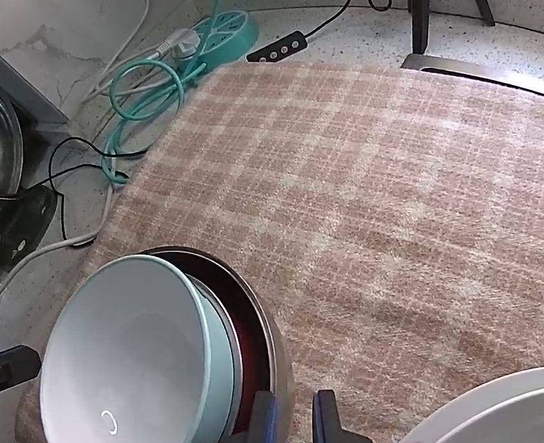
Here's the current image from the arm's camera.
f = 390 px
Of the spot at pixel (36, 114) and the spot at pixel (182, 202), the more distant from the viewpoint is the spot at pixel (36, 114).
The distance separating the spot at pixel (182, 202) and the spot at pixel (36, 114) is roughly 405 mm.
The depth of the spot at pixel (363, 53) is 390 mm.
Of the two, the spot at pixel (119, 245) and the spot at pixel (220, 33), the one nearest the camera is the spot at pixel (119, 245).
The depth of the spot at pixel (374, 430) is 178 mm.
Seen from the camera, the spot at pixel (523, 422) lies at a depth of 117 mm.
